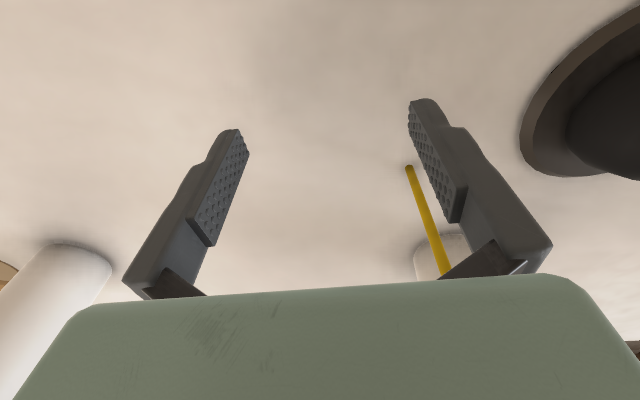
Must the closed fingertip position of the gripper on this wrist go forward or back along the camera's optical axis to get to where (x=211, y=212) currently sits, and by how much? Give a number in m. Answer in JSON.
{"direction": "back", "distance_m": 0.033}

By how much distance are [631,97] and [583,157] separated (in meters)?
0.038

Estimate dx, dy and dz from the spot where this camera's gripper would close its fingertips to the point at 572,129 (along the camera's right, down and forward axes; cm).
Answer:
(14.3, -0.6, 2.3)

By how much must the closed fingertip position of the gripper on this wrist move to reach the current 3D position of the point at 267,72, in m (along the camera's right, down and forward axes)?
(-0.031, -0.037, 0.020)

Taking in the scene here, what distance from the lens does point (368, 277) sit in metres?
0.298

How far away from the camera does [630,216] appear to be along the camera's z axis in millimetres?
222

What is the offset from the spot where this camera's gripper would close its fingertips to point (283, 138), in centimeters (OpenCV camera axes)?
(-2.6, -0.7, 4.9)

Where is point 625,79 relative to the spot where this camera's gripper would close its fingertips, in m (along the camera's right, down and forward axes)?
(0.147, -0.024, 0.000)

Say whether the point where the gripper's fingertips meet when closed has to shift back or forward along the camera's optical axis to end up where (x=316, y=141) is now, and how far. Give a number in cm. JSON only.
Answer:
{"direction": "forward", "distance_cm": 5.0}

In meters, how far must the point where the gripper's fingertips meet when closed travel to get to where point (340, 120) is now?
0.043

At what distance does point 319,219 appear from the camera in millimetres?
234

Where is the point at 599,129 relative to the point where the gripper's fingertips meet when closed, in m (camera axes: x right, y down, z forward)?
(0.143, -0.002, 0.008)

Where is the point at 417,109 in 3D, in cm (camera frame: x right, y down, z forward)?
(4.1, -3.8, 11.2)

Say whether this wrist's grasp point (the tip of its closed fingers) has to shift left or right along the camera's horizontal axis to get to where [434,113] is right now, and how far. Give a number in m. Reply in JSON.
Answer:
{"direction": "right", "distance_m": 0.044}

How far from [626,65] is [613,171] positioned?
54 millimetres

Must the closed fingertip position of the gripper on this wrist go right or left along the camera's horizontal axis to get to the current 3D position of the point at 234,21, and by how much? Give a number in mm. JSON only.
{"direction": "left", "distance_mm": 44}

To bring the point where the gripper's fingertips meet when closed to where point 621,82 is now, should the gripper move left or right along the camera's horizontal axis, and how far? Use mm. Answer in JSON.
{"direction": "right", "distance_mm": 146}

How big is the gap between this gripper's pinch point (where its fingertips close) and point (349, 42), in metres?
0.050

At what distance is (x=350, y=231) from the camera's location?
244 mm

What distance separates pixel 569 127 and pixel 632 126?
0.096 ft
